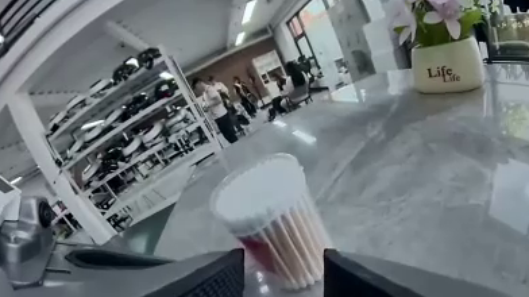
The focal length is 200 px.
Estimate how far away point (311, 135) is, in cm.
35.2
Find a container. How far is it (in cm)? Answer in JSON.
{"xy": [271, 222], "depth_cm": 9.5}
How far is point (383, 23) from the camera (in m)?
2.334
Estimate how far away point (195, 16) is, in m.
3.252
